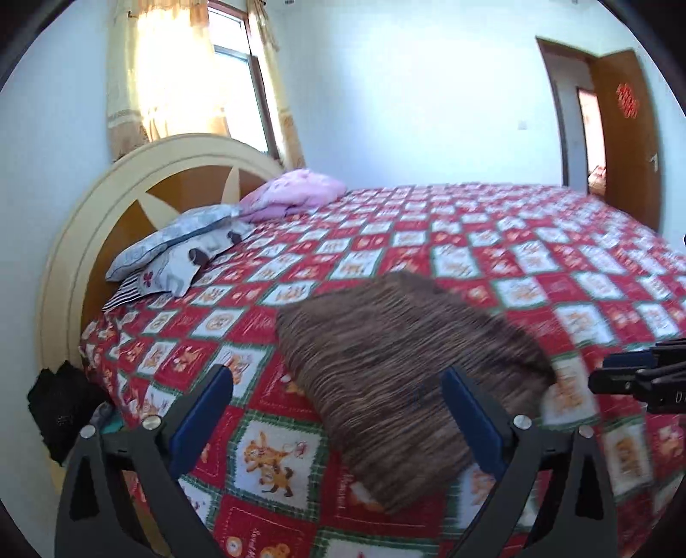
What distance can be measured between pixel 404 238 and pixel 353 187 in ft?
6.17

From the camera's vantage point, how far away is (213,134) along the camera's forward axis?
1053mm

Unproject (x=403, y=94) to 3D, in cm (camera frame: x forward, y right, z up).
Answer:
(172.7, 58.1, 169.6)

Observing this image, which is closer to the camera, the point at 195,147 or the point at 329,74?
the point at 195,147

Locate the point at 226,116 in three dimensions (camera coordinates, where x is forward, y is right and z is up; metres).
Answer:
(1.144, -0.617, 0.997)

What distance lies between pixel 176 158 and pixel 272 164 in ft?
2.46

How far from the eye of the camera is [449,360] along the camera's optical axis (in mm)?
200

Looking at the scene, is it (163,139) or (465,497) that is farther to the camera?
(163,139)

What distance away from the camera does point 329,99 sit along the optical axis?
1.91 metres

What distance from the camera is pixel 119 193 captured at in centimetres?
66.0

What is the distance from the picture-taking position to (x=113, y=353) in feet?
1.28

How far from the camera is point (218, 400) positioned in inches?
3.56

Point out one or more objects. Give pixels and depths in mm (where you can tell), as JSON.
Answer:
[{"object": "red patchwork bedspread", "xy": [535, 266], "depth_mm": 364}, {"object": "curtained window", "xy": [180, 72]}, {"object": "round headboard", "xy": [77, 240]}, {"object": "brown striped garment", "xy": [407, 356], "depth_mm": 217}, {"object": "open brown door", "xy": [626, 137]}]

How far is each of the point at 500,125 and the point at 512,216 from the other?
5.951 feet

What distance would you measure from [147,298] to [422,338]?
69.9 centimetres

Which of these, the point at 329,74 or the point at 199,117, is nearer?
the point at 199,117

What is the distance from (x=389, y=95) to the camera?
176.2 cm

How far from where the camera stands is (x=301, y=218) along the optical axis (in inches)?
39.93
